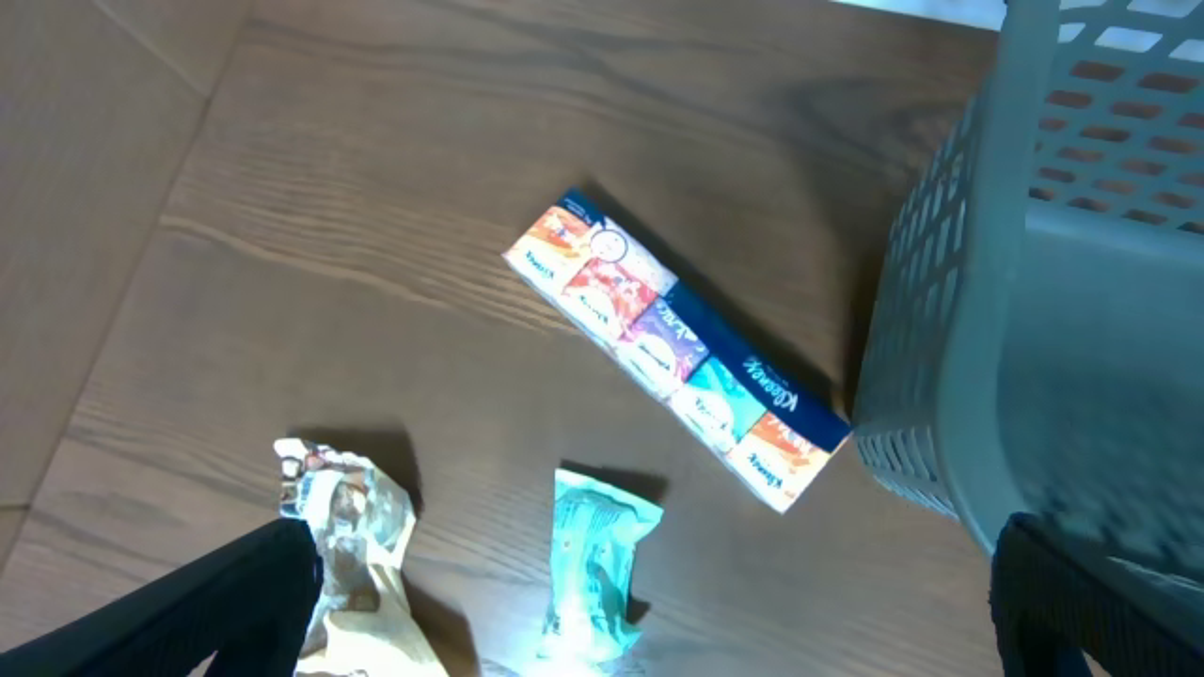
What gripper opening do I need for the long tissue multipack? (Unit: millimeters) Leave out the unit.
Answer: 73
The long tissue multipack length? (Unit: millimeters) Leave out the unit.
Answer: 264
I need the actual distance from the long tissue multipack near x=745, y=410 to the teal packet near x=604, y=518, not the on-screen one. (Unit: millimeters) Leave out the unit.
Answer: 122
